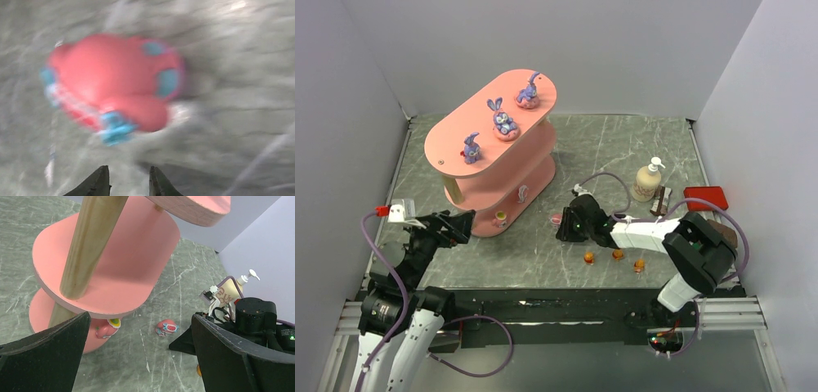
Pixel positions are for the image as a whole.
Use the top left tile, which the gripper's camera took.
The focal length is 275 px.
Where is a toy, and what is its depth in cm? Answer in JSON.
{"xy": [112, 85], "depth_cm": 9.8}
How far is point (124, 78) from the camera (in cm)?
9.9
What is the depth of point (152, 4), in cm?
13.5
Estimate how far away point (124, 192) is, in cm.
17.6
